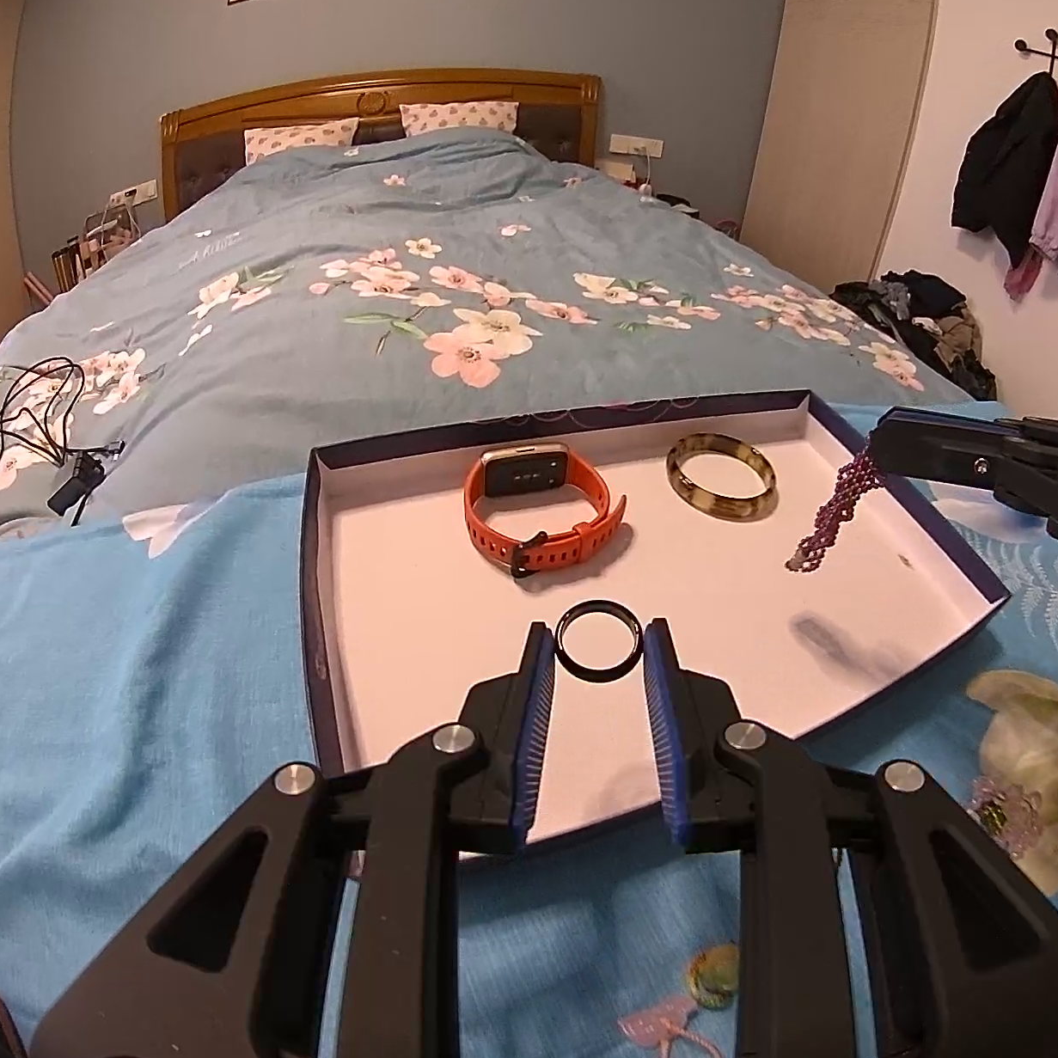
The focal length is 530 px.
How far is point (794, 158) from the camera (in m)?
1.911
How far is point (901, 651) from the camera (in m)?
0.212
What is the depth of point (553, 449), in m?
0.249
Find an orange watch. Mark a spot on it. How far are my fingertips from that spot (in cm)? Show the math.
Where the fingertips would meet: pixel (594, 640), depth ≈ 13.1 cm
Orange watch: pixel (520, 470), depth ≈ 24.6 cm
Ahead = object depth - fingertip depth = 24.6 - 13.1 = 11.5 cm
Right of the fingertips ≈ -3.5 cm
Down from the fingertips ≈ -5.0 cm
Straight-line distance = √(ahead² + right² + down²) = √(11.5² + (-3.5)² + (-5.0)²) = 13.0 cm
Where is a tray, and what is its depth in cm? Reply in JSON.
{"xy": [410, 617], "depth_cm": 19.8}
